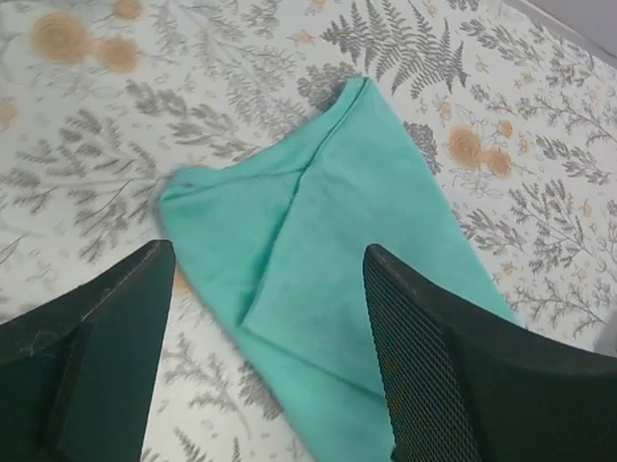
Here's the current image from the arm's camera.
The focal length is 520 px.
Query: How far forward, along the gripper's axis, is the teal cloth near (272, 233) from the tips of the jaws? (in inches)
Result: 5.8 inches.
